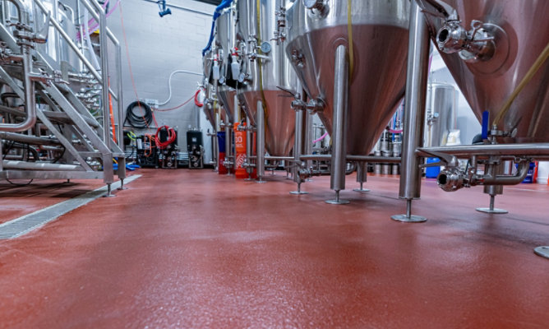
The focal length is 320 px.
**the conical tank bottom at pixel (364, 80), width
Roughly is fine. Say it as you would aloud.**
one hundred three centimetres

**Figure out the length of the vertical pipe at pixel (339, 119). Roughly is fine. Say it as you would aloud.**
one hundred fifteen centimetres

**Judging by the image, how wide do you think the vertical pipe at pixel (339, 119) is? Roughly is fine. Say it as you would aloud.**
nine centimetres

**What's your best estimate of how long the tri-clamp fitting at pixel (466, 40) is? Roughly is fine. Say it as you would aloud.**
thirty centimetres

**Compare the conical tank bottom at pixel (364, 80) with the tri-clamp fitting at pixel (466, 40): which one is closer to the camera?**
the tri-clamp fitting

